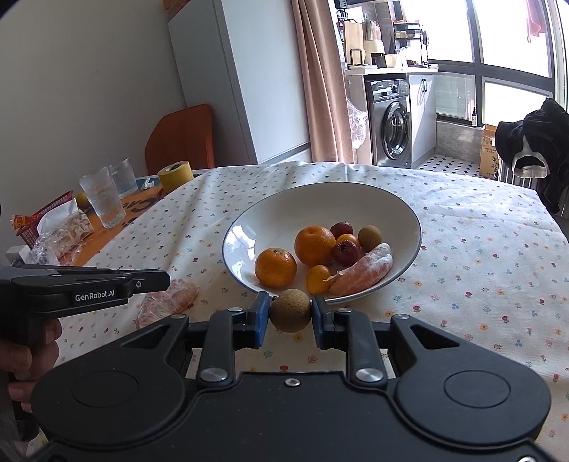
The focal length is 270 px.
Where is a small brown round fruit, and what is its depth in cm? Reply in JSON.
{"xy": [291, 310], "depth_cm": 12.2}
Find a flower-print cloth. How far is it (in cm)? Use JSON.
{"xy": [489, 275], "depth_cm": 21.4}
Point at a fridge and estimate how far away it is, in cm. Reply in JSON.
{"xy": [235, 50], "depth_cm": 81.5}
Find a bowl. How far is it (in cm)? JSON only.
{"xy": [273, 222], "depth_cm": 33.3}
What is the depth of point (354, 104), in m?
1.441
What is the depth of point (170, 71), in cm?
110.5
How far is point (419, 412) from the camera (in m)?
0.040
